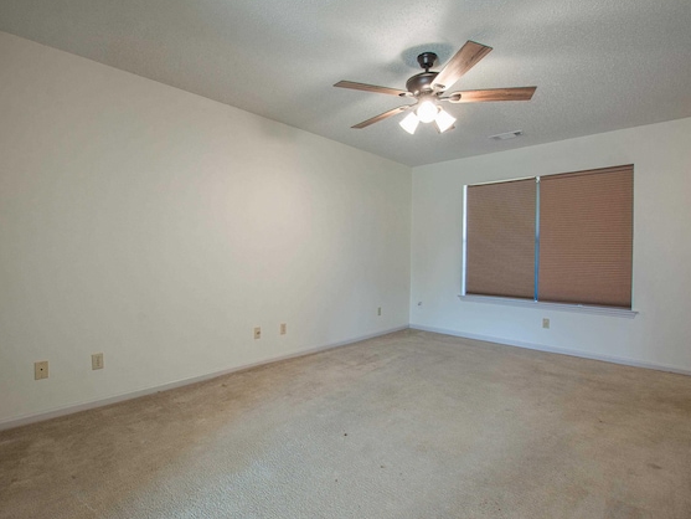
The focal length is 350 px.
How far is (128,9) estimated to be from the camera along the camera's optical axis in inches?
75.4

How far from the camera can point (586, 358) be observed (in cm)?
398

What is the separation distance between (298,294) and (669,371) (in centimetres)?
379

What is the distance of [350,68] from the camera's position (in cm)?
250

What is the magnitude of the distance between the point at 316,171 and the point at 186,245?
68.7 inches

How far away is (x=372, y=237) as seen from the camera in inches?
189

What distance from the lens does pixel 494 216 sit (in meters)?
4.69

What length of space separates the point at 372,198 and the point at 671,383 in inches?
141

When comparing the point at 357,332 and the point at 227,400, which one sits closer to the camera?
the point at 227,400

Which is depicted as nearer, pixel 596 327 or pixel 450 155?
pixel 596 327

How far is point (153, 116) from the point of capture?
274 centimetres

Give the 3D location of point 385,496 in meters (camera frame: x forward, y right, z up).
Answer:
(1.66, 0.18, -1.11)

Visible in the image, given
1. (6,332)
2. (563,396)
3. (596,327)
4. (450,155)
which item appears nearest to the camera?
(6,332)

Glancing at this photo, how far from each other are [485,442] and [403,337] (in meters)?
2.67

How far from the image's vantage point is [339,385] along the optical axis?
3.02 m

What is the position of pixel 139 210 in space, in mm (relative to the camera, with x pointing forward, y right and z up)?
(2680, -1604, 381)

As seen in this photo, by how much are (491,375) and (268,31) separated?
10.9 feet

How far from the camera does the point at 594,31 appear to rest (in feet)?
6.84

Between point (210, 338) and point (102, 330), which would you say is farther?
point (210, 338)

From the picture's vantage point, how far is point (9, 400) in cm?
215

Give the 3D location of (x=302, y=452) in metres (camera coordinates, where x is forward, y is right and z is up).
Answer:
(2.00, -0.25, -1.10)

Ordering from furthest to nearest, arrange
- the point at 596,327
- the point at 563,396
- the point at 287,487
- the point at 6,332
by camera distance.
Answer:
the point at 596,327
the point at 563,396
the point at 6,332
the point at 287,487

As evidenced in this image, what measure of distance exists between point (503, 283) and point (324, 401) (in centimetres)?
305
